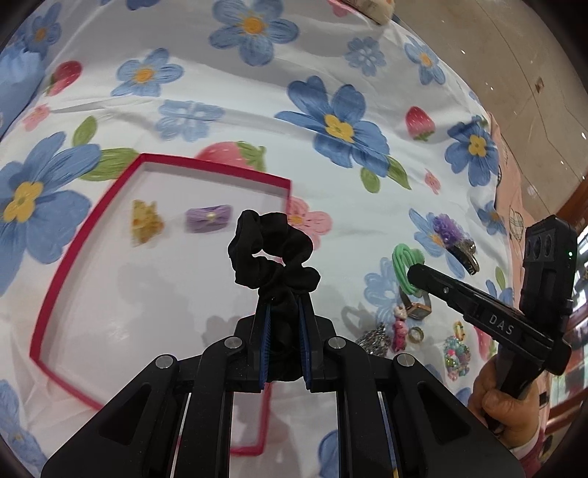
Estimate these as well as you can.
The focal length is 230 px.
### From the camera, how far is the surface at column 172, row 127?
It's roughly 30.1 cm from the lens.

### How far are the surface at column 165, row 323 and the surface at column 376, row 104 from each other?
Estimated: 61.5 cm.

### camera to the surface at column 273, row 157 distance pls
That's 32.8 cm.

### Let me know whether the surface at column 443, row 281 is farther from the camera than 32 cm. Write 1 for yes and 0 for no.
0

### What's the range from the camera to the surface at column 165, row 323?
Looks like 16.9 cm.

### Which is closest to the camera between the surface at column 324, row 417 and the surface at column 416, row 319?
It looks like the surface at column 324, row 417 is nearer.

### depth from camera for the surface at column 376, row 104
It's about 46.5 cm away.

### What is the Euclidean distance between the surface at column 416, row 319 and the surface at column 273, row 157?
Looks like 31.0 cm.

